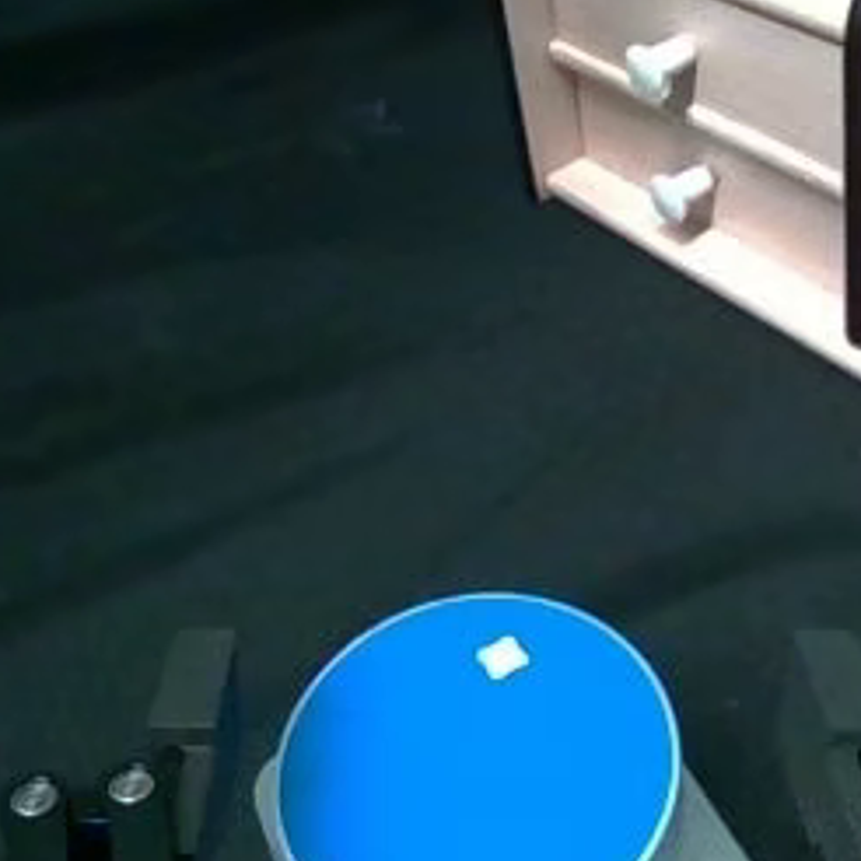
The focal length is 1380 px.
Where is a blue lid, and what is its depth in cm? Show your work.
Position in the image: (477, 764)
Opposite edges: (281, 773), (680, 773)
Apparent size = 680 − 281 = 399 px
Physical size ≈ 5.2 cm
Depth = focal length × physical size ÷ apparent size = 1380 × 5.2 ÷ 399 = 18.0 cm
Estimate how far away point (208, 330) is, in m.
0.359
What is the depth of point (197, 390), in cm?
33.9
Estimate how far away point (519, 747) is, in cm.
18.0
